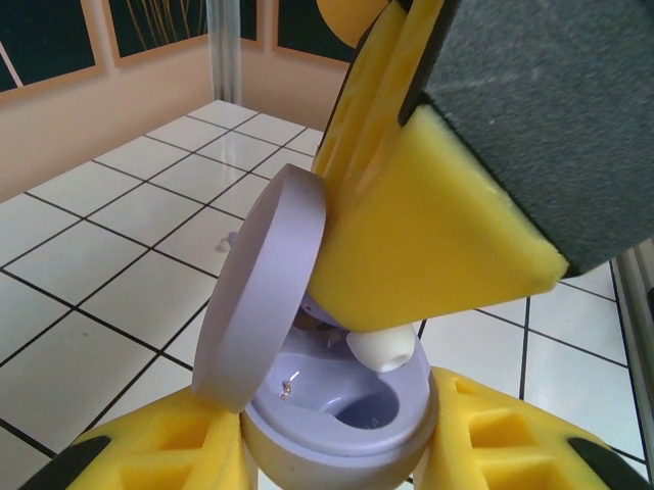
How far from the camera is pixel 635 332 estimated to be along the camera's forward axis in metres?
0.433

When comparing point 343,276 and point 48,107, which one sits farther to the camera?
point 48,107

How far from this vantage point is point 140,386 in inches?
12.74

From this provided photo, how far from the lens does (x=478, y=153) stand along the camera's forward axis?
52 millimetres

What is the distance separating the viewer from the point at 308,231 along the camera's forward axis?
62mm

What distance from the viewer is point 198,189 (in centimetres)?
54.2

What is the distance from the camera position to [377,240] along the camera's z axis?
0.062 metres

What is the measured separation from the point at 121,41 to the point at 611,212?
2.207 feet

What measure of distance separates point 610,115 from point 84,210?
21.27 inches

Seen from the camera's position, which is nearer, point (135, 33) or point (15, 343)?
point (15, 343)

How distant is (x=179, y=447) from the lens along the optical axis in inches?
2.72

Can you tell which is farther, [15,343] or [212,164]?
[212,164]

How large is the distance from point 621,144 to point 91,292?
1.421 ft

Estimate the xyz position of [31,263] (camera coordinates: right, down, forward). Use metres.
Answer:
(-0.299, 0.017, 0.408)

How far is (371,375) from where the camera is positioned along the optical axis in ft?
0.254

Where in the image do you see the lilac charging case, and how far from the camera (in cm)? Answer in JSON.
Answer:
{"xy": [353, 413], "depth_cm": 7.3}

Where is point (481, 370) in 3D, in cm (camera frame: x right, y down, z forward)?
(14.5, 11.4, 37.3)

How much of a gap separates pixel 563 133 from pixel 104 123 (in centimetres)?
66.1
